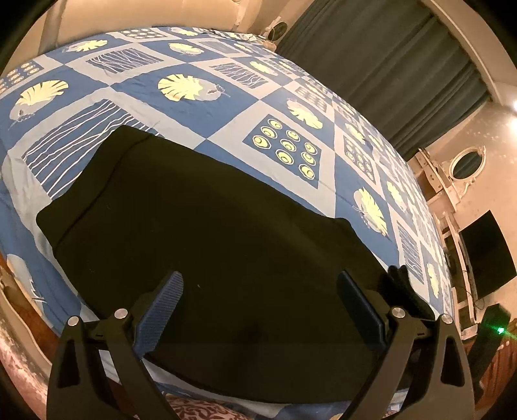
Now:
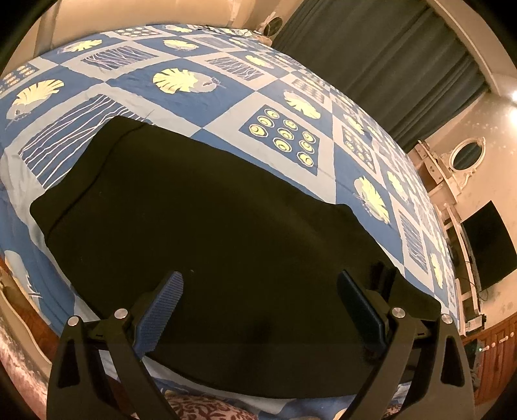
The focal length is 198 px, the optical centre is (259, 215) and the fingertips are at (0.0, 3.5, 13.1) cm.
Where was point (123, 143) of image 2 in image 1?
[129, 157]
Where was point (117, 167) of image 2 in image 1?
[123, 180]
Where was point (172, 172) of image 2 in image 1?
[178, 187]
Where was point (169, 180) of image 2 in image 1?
[175, 195]
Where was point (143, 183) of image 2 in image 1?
[149, 197]
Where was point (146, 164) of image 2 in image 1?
[152, 178]
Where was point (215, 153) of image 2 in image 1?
[219, 167]
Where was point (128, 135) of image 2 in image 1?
[134, 148]
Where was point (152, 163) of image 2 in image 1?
[158, 177]
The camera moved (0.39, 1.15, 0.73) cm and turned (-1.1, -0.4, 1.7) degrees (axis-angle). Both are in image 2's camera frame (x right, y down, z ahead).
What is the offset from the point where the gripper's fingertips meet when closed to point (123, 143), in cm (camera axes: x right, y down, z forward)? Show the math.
Match in image 1: (129, 157)
Lens distortion: too large to triangulate
Estimated depth ≈ 14.5 cm
Right of the camera ≈ -12.7 cm
Down from the camera ≈ -6.8 cm
Offset = (right, down, depth) − fingertips = (-12.7, -6.8, 14.5) − (0.0, 3.5, 13.1) = (-12.7, -10.3, 1.4) cm
Between the fingers? no
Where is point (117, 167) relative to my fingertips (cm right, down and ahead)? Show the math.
Match in image 1: (123, 180)
Lens distortion: too large to triangulate
Estimated depth ≈ 13.7 cm
Right of the camera ≈ -12.4 cm
Down from the camera ≈ -4.2 cm
Offset = (right, down, depth) − fingertips = (-12.4, -4.2, 13.7) − (0.0, 3.5, 13.1) = (-12.4, -7.7, 0.6) cm
Between the fingers? no
